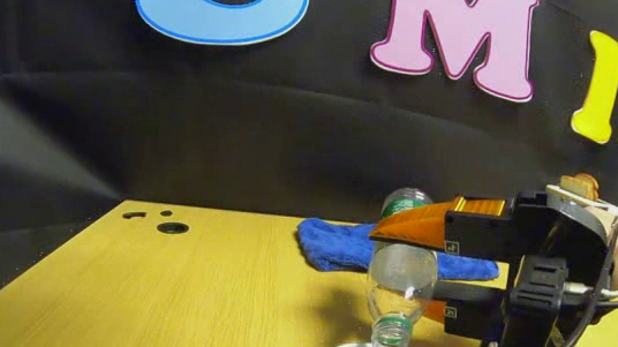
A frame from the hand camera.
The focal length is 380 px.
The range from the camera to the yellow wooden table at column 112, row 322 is 29.3 cm.
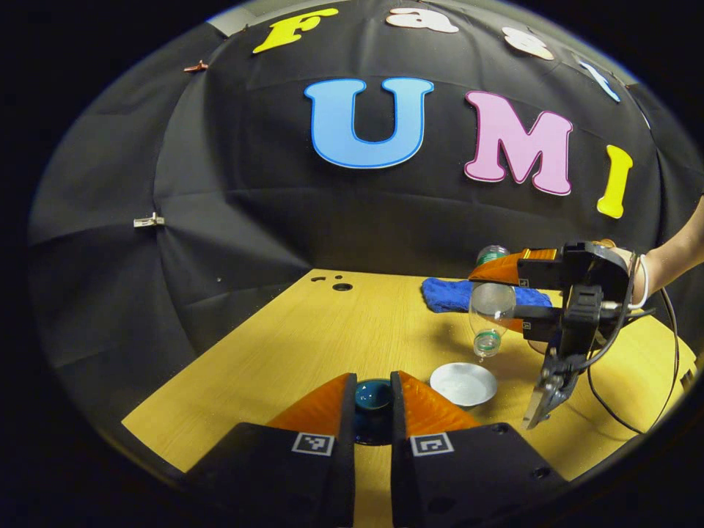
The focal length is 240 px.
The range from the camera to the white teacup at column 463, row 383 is 22.3 cm.
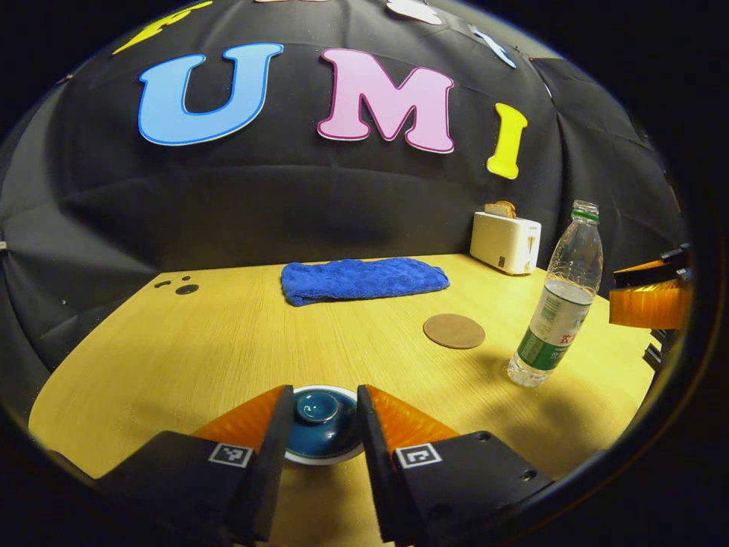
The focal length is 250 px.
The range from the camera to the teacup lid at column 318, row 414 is 12.2 cm.
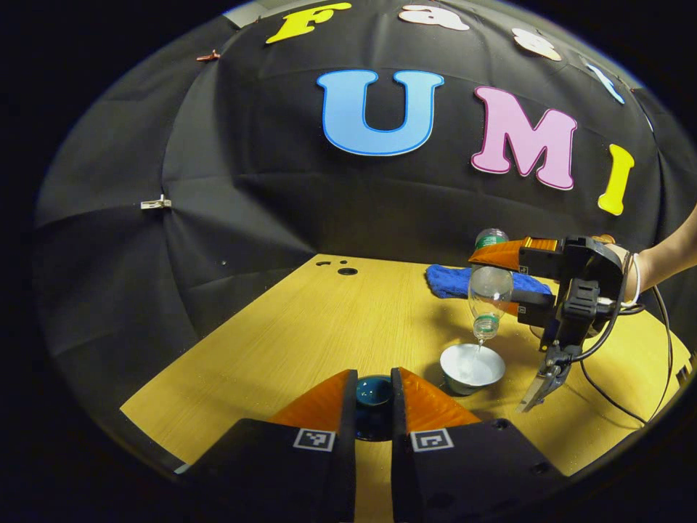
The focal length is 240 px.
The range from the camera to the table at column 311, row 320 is 39.4 cm.
